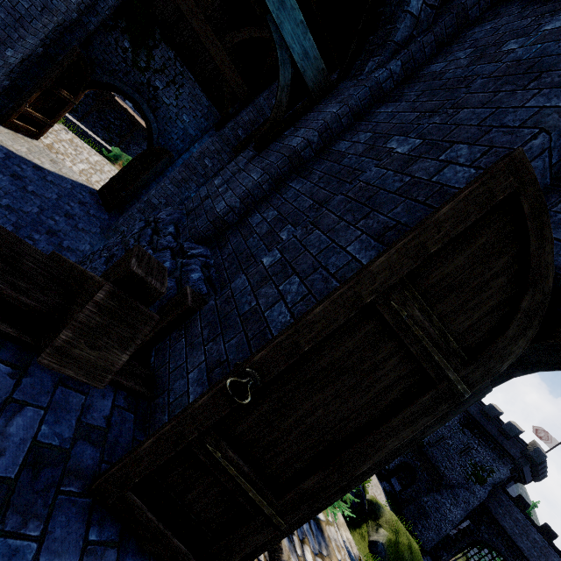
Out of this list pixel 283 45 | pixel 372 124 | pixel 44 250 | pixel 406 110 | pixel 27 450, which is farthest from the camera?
pixel 44 250

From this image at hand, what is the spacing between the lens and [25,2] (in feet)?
21.9

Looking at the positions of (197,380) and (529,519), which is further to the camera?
(529,519)

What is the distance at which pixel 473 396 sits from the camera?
1.64m

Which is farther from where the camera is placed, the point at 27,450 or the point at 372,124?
the point at 372,124

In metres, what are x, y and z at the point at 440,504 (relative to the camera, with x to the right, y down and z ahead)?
(18.71, 26.20, 32.81)

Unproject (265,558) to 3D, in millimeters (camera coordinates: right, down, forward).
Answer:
(-118, 2137, 2154)

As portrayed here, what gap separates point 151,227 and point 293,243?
11.3 feet

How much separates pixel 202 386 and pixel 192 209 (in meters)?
3.95

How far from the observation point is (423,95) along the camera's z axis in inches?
134

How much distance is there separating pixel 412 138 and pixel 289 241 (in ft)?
4.48

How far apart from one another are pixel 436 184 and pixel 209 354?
2.00 metres

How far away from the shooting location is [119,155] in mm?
17734

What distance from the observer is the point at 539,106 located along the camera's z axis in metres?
1.78

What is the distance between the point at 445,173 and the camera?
1.89 metres

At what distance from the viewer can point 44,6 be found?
6.79 metres

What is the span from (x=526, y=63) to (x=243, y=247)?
3.04 meters

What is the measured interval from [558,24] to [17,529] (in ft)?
15.2

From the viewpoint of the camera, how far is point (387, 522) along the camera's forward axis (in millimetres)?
15109

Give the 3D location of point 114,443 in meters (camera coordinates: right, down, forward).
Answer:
(-1.04, 1.02, 1.75)

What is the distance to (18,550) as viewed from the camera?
1126 mm

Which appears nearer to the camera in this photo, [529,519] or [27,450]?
[27,450]

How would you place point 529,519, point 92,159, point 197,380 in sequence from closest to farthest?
point 197,380
point 92,159
point 529,519
